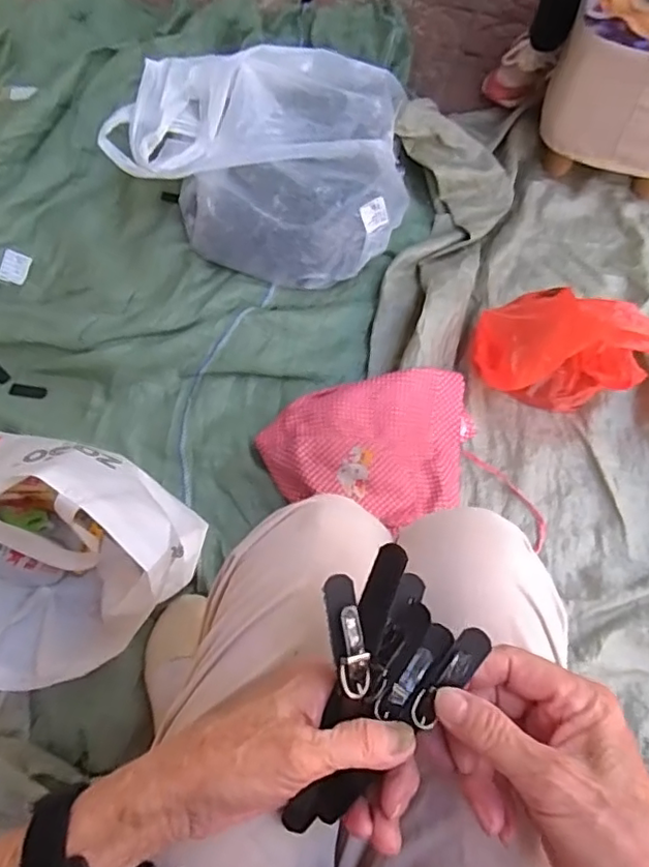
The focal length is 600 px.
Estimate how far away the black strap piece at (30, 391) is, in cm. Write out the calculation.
Edges: (9, 389), (46, 395)
True span: about 5.8 cm
Apparent span = sqrt((46 - 9)^2 + (395 - 389)^2) = 37 px
Depth = focal length * true span / apparent span = 600 * 5.8 / 37 = 94.1 cm
